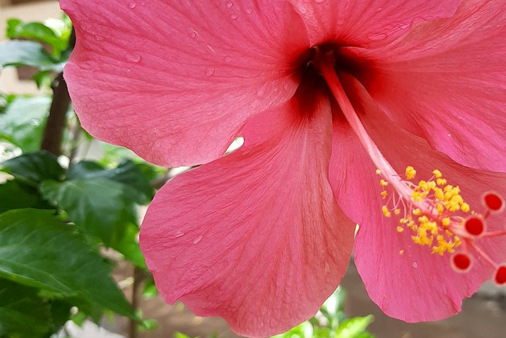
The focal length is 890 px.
Prompt: camera to the flower center at (428, 200) distance pls
[1] 111 millimeters
[2] 431 millimeters
[3] 850 millimeters
[4] 218 millimeters
Response: 4

Prompt: For a two-finger grasp, how wide is the hibiscus petal at (254, 226)?
[1] 29 millimeters
[2] 18 millimeters
[3] 47 millimeters
Response: 3

Prompt: Depth estimate for the hibiscus petal at (254, 226), please.
[1] 214 millimeters
[2] 99 millimeters
[3] 465 millimeters
Response: 1

